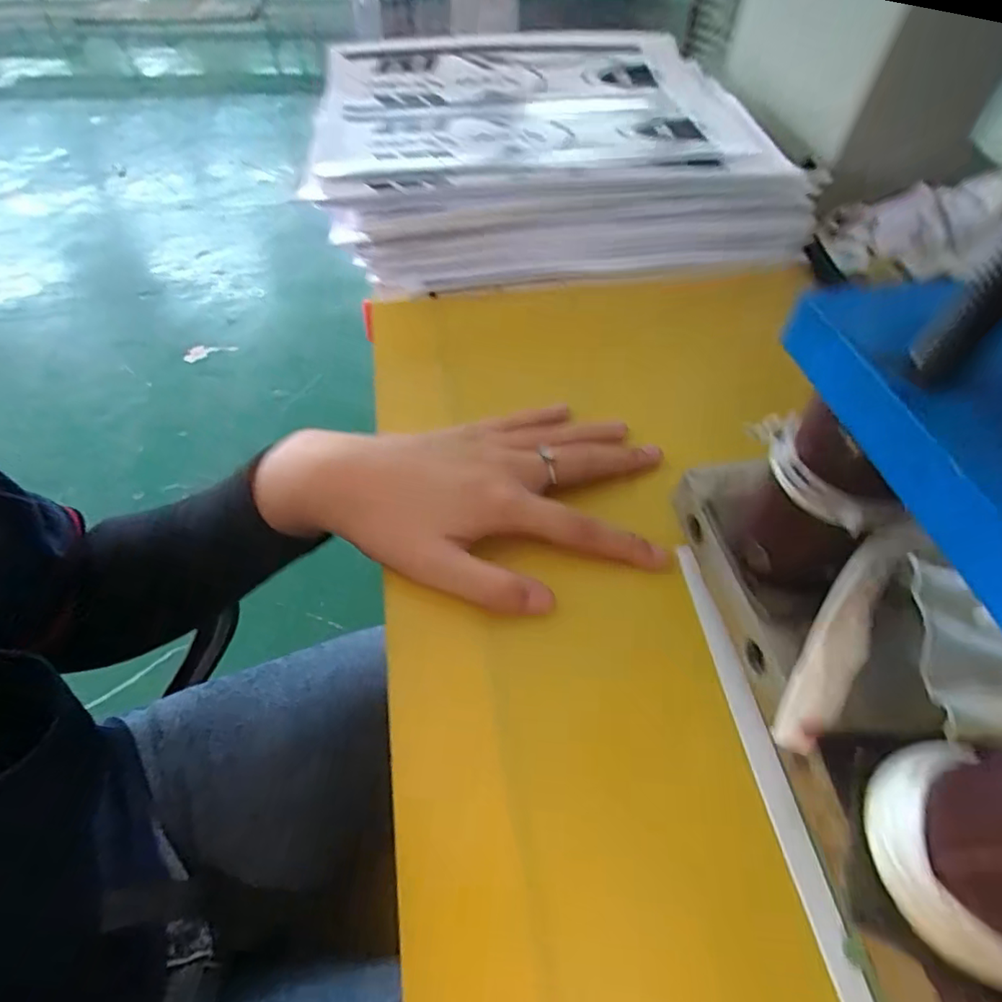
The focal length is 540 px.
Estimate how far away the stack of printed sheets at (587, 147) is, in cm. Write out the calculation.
Edge pixels: (298, 193), (791, 160)
Actual span ≈ 41.8 cm
Span in the image = √((791 - 298)² + (193 - 160)²) = 494 px
Distance from the camera = focal length · actual span / span in the image = 540 · 41.8 / 494 = 45.7 cm
